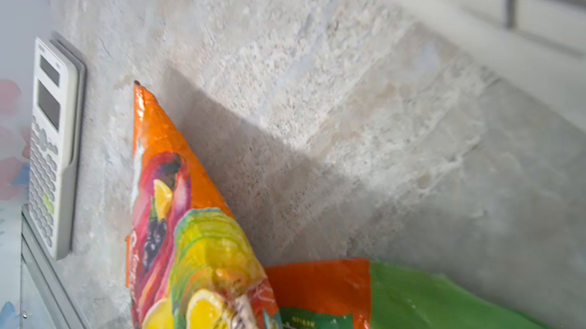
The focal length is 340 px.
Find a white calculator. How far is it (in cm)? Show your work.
Location: (52, 145)
Opposite edges: (49, 256), (61, 40)
Size in pixels = √((61 - 49)² + (256 - 40)²) = 216 px
True size ≈ 17.7 cm
Distance = focal length · true size / size in pixels = 340 · 17.7 / 216 = 27.9 cm
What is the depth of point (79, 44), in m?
0.260
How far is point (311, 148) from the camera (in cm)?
12.9
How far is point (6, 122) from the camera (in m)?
0.372
